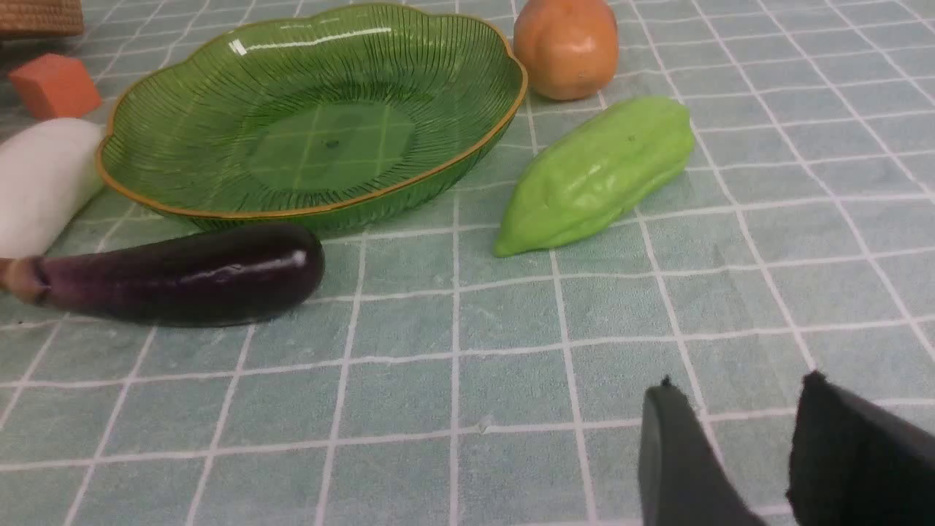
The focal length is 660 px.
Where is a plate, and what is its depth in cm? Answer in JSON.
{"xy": [314, 88], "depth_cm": 47.4}
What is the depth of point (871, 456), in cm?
8.7
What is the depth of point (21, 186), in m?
0.342
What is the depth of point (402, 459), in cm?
25.1
